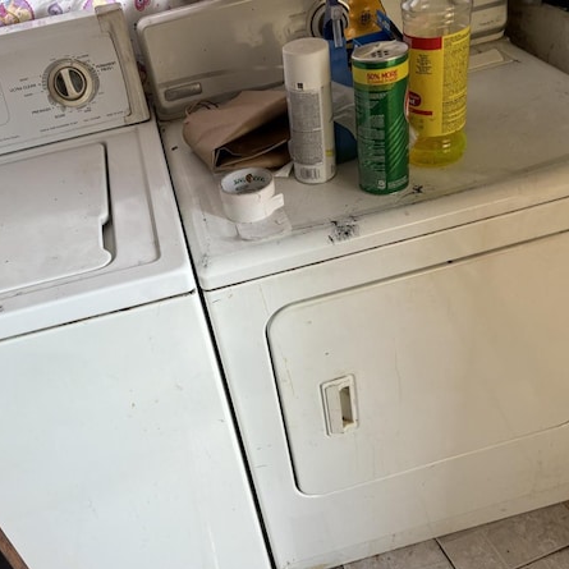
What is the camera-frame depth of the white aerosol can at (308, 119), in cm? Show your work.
Edge pixels: (305, 37), (314, 184)
Physical span parallel to the image plane ≈ 21.8 cm
Apparent span = √((314 − 305)² + (184 − 37)²) = 147 px
Focal length ≈ 660 px
Depth = focal length × physical span / apparent span = 660 × 21.8 / 147 = 97.9 cm
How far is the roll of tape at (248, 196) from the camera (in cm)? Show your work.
Edge pixels: (220, 196), (283, 196)
Physical span parallel to the image plane ≈ 9.3 cm
Apparent span = 283 − 220 = 63 px
Depth = focal length × physical span / apparent span = 660 × 9.3 / 63 = 97.4 cm
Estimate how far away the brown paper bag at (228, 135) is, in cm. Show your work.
Edge pixels: (182, 130), (288, 130)
Physical span parallel to the image plane ≈ 18.1 cm
Apparent span = 288 − 182 = 106 px
Depth = focal length × physical span / apparent span = 660 × 18.1 / 106 = 112.7 cm
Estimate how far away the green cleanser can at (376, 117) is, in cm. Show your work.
Edge pixels: (379, 41), (381, 195)
Physical span parallel to the image plane ≈ 21.5 cm
Apparent span = √((381 − 379)² + (195 − 41)²) = 154 px
Depth = focal length × physical span / apparent span = 660 × 21.5 / 154 = 92.1 cm
